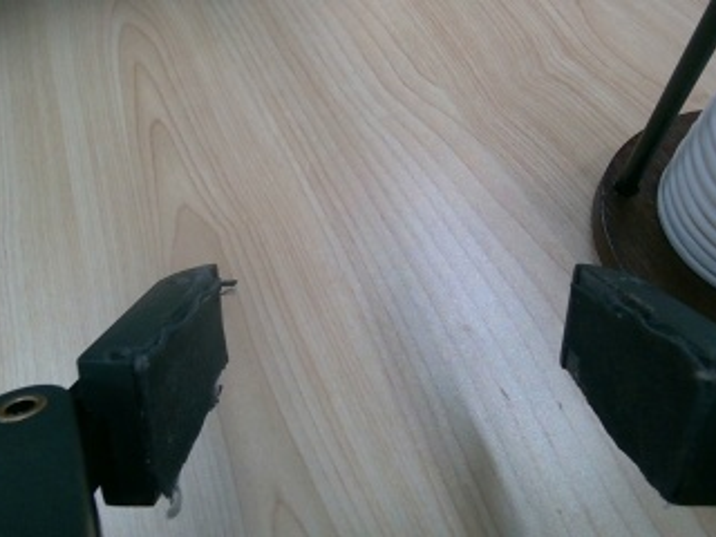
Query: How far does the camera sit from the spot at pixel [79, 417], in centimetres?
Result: Looks like 6 cm.
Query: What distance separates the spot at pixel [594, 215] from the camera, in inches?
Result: Roughly 7 in.
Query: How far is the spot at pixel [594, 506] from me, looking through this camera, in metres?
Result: I'd estimate 0.14 m.
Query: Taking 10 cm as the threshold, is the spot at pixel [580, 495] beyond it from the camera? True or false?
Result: true
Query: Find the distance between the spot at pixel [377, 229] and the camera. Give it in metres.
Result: Maybe 0.20 m.
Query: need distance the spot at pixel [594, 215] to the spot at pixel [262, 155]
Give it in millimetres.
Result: approx 141 mm
